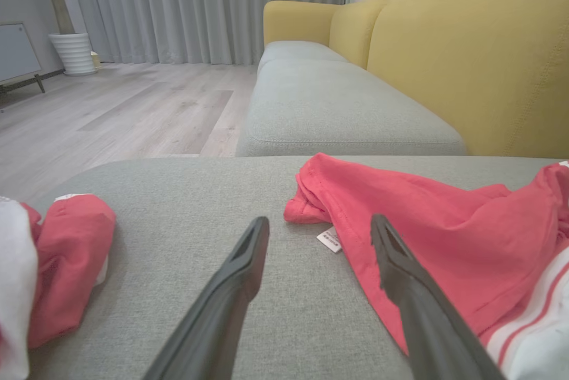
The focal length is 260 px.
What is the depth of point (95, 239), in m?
0.182
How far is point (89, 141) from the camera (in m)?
1.259
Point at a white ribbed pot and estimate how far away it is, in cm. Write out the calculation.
Pixel: (76, 52)
Edges: (59, 57), (91, 49)
Size in the image = √((91 - 59)² + (57 - 49)²) = 33 px
Real size ≈ 29.7 cm
Depth = focal length × real size / size in the image = 260 × 29.7 / 33 = 234.0 cm
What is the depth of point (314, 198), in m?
0.253
